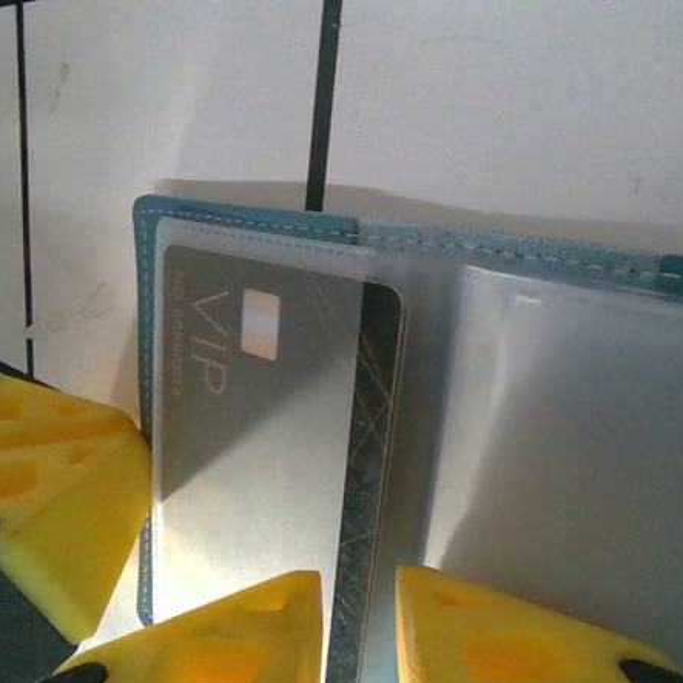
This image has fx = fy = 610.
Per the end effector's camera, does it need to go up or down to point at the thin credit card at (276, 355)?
up
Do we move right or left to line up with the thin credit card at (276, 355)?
left
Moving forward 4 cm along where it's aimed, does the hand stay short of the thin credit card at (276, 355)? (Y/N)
N.
